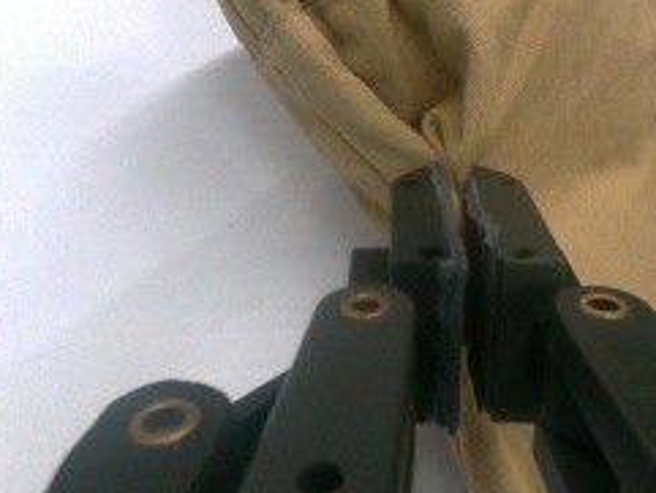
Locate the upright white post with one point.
not in the image
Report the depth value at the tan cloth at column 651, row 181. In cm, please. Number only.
15.2
